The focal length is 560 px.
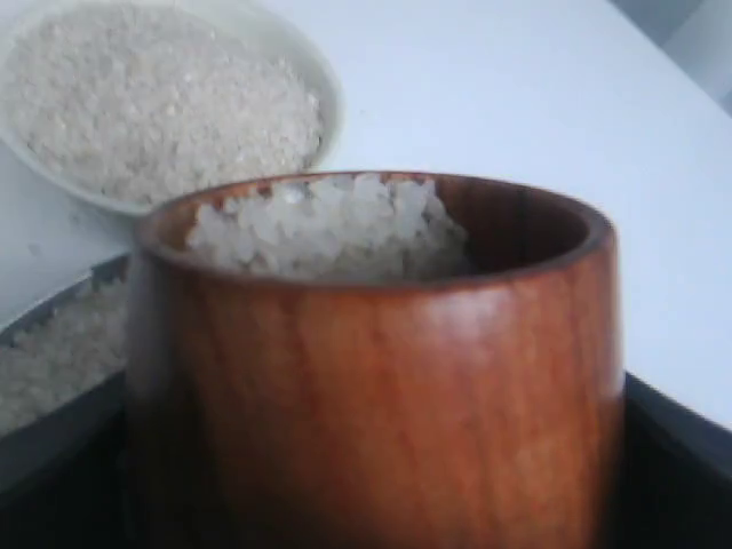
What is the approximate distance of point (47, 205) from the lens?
0.227m

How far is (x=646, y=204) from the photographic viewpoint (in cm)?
32.0

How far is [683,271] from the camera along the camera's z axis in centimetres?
29.7

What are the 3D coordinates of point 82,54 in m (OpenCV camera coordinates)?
(-0.104, -0.073, 0.209)

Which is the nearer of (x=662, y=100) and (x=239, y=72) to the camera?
(x=239, y=72)

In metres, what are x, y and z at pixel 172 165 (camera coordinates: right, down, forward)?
(-0.066, -0.030, 0.194)

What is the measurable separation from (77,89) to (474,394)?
19.2cm

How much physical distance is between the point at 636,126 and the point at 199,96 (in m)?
0.277

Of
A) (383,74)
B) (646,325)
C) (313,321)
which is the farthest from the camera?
(383,74)

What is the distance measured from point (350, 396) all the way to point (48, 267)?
18.8 centimetres

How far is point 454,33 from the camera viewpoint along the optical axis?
365 millimetres

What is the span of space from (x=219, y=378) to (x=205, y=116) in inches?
6.34

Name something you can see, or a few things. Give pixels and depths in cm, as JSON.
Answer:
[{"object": "reddish-brown wooden cup", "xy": [378, 378], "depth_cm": 6.2}]

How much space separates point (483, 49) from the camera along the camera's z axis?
364 mm

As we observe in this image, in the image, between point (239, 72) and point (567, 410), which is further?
point (239, 72)

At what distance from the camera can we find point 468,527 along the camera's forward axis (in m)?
0.067

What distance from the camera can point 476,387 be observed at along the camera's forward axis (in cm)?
6.4

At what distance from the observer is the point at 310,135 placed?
213 millimetres
